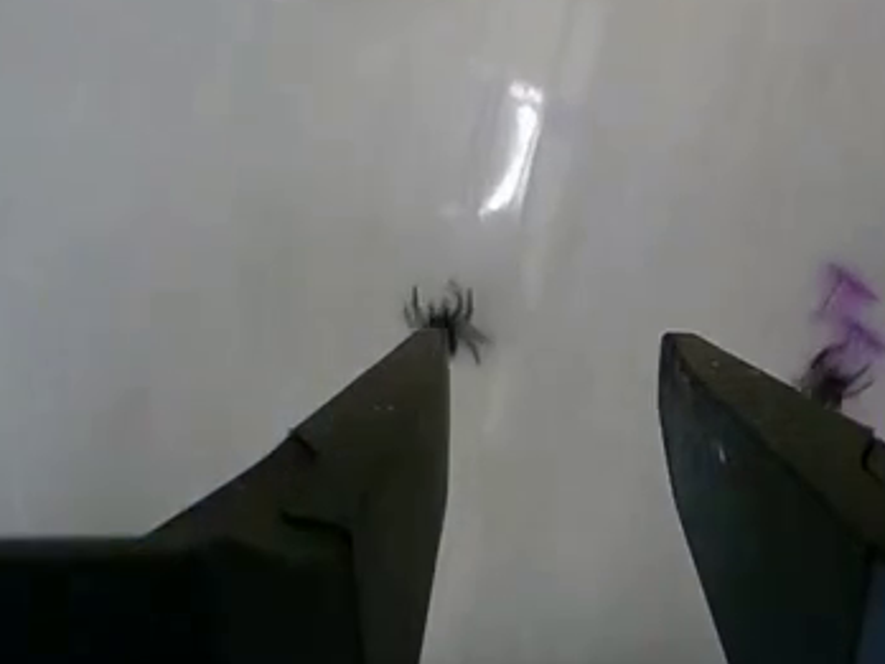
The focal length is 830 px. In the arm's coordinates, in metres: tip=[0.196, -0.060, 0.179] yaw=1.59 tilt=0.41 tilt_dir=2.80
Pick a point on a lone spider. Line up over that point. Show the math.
Lone spider: at (443, 311)
Where the gripper would land: (435, 297)
Gap right in the image ~ 0.003 m
Gap up in the image ~ -0.005 m
Image right, in the arm's axes = (cos(yaw), sin(yaw)) = (cos(1.59), sin(1.59)) = (-0.019, 1.000)
Image up, in the arm's axes = (-sin(yaw), cos(yaw)) = (-1.000, -0.019)
Move = gap right * image right + gap up * image up = 0.003 * (-0.019, 1.000) + (-0.005) * (-1.000, -0.019) = (0.005, 0.003) m
Target = tip + move = (0.196, -0.060) + (0.005, 0.003) = (0.201, -0.057) m
Distance to move = sqrt(0.005**2 + 0.003**2) = 0.006 m
Lined up before the move (within 0.02 m)? 0.006 < 0.02, so yes
